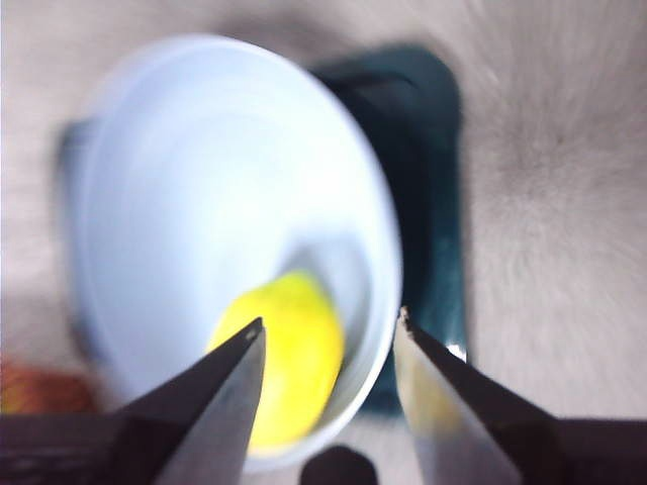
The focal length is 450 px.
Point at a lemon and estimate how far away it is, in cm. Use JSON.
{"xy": [288, 354], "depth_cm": 17.2}
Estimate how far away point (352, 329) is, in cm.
19.7
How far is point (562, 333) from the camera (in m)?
0.17
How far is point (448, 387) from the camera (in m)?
0.09
